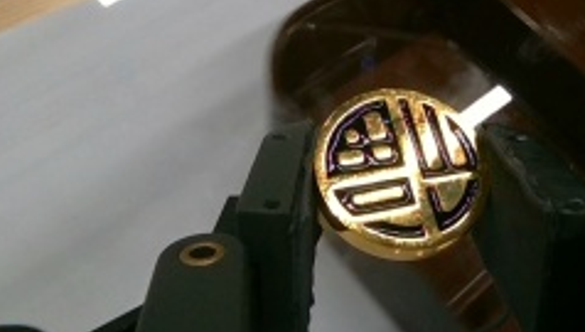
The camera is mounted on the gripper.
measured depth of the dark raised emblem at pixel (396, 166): 9.5 cm.
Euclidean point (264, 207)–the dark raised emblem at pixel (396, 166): 3.0 cm.
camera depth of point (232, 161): 25.7 cm.
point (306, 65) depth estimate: 23.9 cm.
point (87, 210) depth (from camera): 24.5 cm.
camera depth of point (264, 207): 7.7 cm.
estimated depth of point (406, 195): 9.2 cm.
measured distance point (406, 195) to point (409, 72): 19.3 cm.
